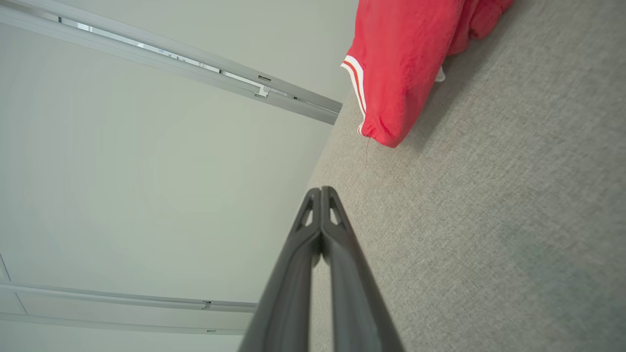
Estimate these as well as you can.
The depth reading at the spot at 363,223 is 25.2 cm.
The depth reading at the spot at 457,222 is 15.5 cm.
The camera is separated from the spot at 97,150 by 57.1 cm.
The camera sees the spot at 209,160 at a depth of 64.6 cm.
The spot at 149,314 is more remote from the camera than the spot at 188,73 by 33.3 cm.
